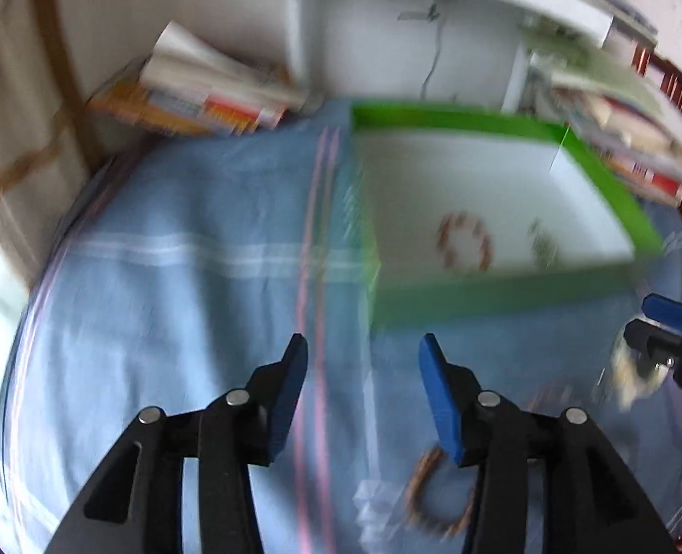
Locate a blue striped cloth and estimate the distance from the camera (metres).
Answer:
[174,266], 0.240 metres

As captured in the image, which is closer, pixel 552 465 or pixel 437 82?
pixel 552 465

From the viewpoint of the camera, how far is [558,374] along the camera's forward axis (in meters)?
0.178

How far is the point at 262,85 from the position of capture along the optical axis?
32.4 cm

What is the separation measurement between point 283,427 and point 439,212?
0.242m

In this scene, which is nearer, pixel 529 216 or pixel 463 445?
pixel 463 445

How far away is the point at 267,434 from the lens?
69 mm

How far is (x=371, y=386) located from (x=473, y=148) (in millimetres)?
271

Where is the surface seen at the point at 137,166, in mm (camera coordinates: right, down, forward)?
(-295, -153, 345)

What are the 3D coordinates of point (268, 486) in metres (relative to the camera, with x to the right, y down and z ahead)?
(-0.046, 0.127, 0.149)

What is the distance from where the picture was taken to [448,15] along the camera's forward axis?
1.044ft

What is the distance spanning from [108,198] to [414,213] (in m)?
0.387

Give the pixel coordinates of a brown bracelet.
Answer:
(439, 494)

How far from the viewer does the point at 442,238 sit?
0.251 metres

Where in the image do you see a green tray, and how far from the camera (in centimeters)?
(486, 296), 16.8 centimeters

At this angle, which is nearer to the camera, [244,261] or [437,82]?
[244,261]

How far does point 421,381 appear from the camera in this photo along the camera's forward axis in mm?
187

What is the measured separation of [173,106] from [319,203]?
0.260m

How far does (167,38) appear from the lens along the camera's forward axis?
21.5 cm

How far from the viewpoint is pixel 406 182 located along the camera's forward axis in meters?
0.292
